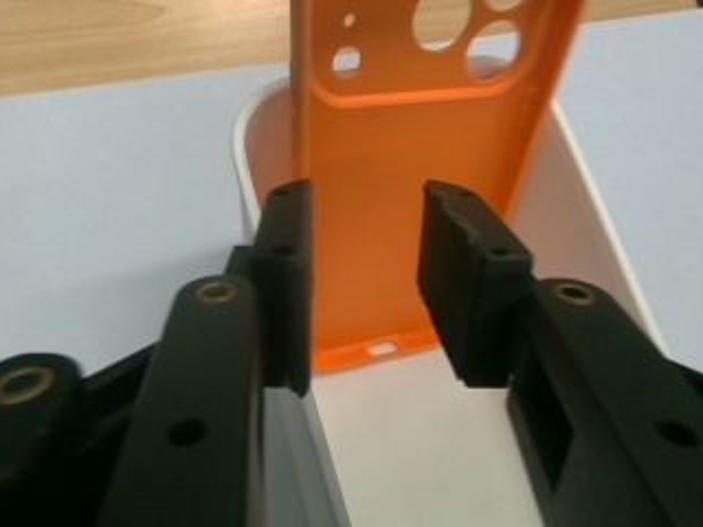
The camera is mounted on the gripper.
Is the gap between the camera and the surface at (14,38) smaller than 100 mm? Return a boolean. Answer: False
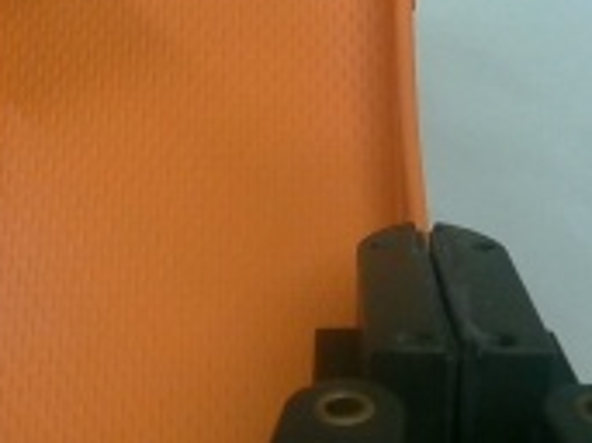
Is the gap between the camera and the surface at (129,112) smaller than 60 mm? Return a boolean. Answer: False
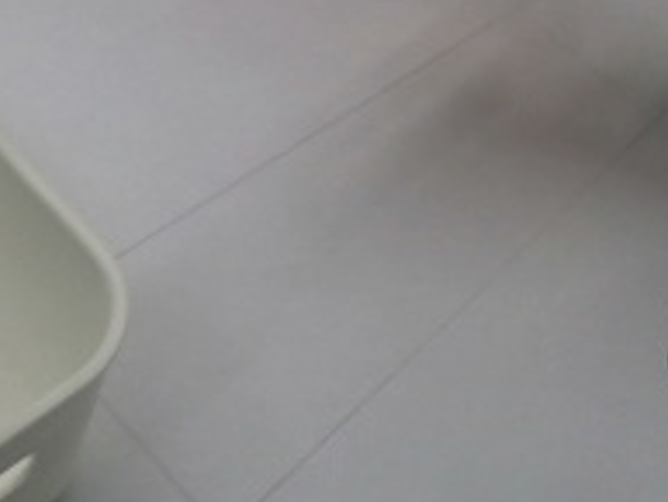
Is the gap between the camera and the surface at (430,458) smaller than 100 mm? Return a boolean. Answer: False
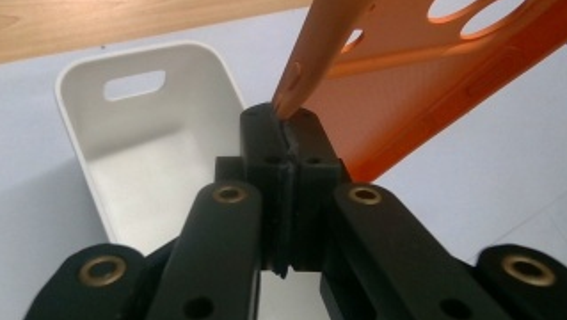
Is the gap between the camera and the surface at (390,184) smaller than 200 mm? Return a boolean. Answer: False
